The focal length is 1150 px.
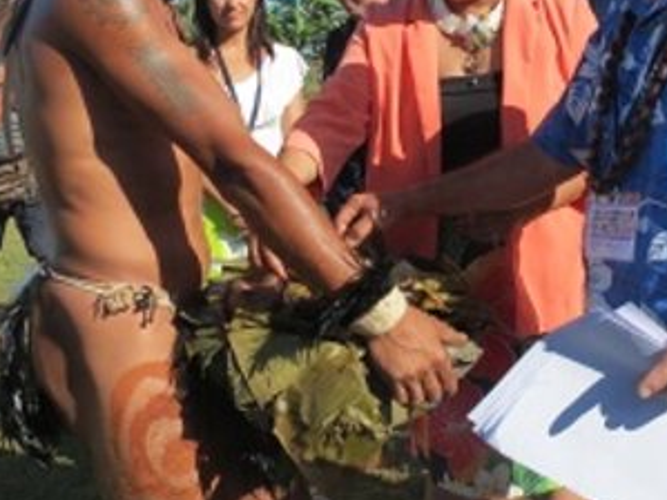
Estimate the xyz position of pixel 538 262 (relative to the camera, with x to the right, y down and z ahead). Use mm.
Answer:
(558, 33, 3098)

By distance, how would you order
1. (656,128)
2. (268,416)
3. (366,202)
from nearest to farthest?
(656,128)
(268,416)
(366,202)

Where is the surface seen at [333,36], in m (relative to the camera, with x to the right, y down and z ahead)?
(0.00, -1.06, 5.67)

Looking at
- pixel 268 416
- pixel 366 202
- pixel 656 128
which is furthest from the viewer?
pixel 366 202

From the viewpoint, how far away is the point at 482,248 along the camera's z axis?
3.17m

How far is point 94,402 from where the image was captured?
2.52 m

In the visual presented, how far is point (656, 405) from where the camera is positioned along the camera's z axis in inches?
74.4

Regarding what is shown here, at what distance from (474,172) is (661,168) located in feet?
2.79

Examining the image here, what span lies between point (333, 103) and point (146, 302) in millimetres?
1055

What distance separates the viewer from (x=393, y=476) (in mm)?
5213

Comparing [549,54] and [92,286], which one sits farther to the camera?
[549,54]

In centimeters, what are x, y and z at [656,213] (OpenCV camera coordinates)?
(58, -7, 202)

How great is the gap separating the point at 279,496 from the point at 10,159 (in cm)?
438

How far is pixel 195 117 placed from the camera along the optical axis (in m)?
2.24

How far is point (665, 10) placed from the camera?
2.02m

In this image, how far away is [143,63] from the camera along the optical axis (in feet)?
7.30

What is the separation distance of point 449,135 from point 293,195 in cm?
104

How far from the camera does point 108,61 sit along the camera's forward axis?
2246 mm

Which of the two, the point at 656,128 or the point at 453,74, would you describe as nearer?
the point at 656,128

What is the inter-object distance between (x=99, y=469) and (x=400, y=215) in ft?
3.14

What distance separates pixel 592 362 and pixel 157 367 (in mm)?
1006

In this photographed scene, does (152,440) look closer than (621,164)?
No

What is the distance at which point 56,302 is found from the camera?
2.55m
